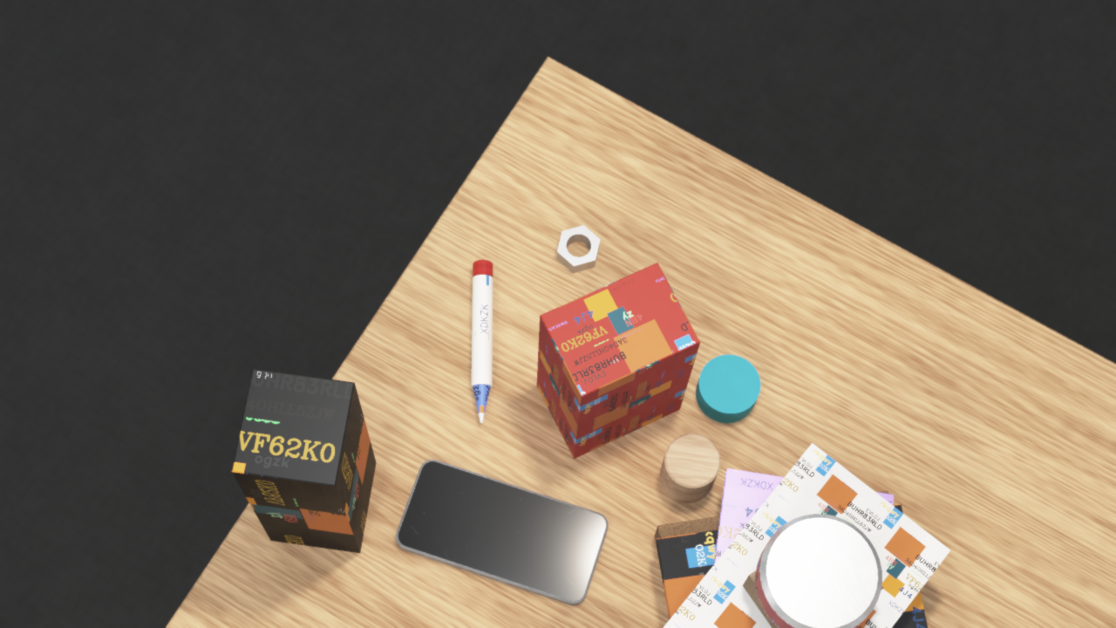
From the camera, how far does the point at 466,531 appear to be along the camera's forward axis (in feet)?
4.610

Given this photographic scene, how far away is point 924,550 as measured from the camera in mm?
1332

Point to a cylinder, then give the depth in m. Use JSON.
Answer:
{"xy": [690, 467], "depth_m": 1.383}

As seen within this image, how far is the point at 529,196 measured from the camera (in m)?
1.511

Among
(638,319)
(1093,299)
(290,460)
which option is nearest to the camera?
(290,460)

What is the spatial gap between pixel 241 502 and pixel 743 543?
40.33 inches

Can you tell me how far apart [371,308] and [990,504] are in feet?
3.461

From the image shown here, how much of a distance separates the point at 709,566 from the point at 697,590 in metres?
0.045

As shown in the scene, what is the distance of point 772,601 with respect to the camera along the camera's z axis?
4.079ft

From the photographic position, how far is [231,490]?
221.5 centimetres

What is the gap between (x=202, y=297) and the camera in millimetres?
2298

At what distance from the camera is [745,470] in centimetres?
143.6

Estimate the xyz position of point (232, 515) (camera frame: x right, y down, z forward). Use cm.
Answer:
(-39.7, 24.5, 220.4)

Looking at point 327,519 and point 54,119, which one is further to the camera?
point 54,119

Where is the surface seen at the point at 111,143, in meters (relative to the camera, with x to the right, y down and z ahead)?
(-0.585, -0.223, 2.367)

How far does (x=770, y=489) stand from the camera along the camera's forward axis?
53.98 inches

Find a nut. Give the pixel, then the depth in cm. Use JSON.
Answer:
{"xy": [581, 237], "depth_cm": 148.8}

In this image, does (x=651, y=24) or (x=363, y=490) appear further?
(x=651, y=24)

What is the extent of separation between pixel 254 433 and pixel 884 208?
1.325 metres
